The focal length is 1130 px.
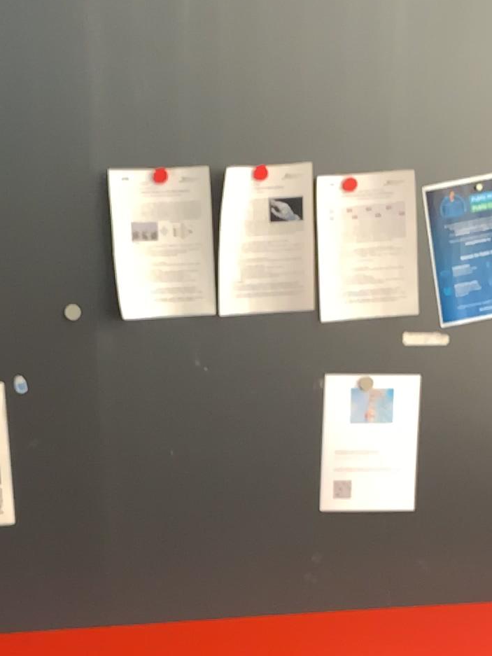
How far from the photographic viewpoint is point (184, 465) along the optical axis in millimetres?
2374

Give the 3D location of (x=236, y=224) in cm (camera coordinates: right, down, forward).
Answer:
(-2, -21, 236)

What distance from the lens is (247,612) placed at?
2395 millimetres

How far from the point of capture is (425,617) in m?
2.38

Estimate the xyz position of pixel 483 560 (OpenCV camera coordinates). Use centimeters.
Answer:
(52, 51, 250)

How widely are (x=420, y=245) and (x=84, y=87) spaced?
0.77m

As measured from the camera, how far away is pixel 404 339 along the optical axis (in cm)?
245

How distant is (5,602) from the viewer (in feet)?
7.55

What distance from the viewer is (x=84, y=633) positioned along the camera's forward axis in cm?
227

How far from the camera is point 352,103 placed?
7.90 feet

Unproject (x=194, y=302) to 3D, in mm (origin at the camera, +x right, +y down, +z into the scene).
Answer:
(-107, -51, 2357)

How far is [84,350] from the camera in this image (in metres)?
2.32

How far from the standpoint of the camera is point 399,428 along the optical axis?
2462 mm
